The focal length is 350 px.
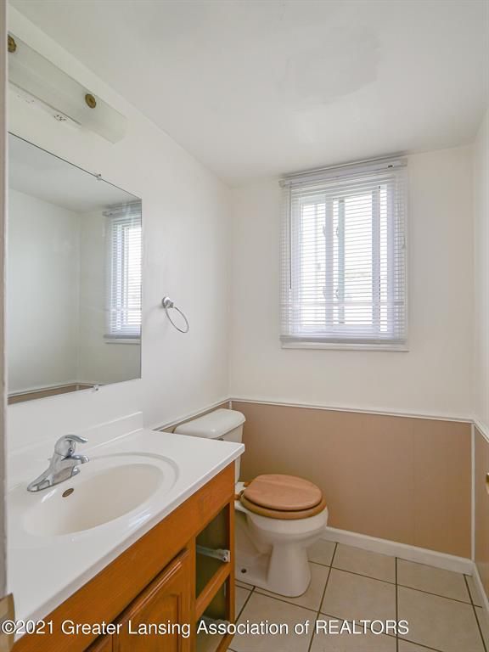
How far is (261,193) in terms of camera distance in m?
2.42

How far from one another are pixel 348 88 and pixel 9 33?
124 centimetres

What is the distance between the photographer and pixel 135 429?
1.57 metres

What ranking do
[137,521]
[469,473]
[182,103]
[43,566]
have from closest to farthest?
[43,566] < [137,521] < [182,103] < [469,473]

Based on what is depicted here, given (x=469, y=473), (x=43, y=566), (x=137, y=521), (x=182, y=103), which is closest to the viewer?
(x=43, y=566)

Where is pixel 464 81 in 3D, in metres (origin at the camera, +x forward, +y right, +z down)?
(1.44, 0.92, -1.02)

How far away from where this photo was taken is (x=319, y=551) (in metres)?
2.06

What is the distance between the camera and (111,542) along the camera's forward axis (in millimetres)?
784

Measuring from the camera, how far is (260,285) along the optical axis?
2418mm

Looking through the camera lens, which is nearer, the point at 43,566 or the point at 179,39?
the point at 43,566

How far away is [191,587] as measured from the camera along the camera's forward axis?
110 cm

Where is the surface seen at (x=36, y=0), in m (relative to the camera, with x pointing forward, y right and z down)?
(1.08, -0.65, -1.02)

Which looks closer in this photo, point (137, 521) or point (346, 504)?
point (137, 521)

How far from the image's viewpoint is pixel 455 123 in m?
1.72

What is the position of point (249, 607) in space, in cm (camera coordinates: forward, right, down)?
(165, 2, 134)

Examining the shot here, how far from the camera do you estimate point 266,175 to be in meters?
2.33

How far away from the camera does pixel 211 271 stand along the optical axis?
2.26 meters

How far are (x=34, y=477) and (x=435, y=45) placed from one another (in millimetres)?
2038

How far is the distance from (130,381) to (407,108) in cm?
180

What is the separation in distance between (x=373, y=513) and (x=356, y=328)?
3.65ft

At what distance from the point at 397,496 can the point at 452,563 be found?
41 cm

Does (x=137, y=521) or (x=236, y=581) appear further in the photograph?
(x=236, y=581)

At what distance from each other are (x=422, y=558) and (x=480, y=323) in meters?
1.35
